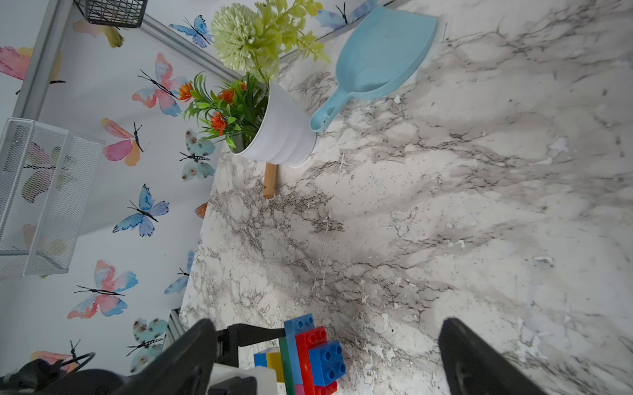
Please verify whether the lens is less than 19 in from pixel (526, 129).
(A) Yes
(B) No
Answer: A
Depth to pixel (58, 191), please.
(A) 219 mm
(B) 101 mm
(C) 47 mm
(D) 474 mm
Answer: D
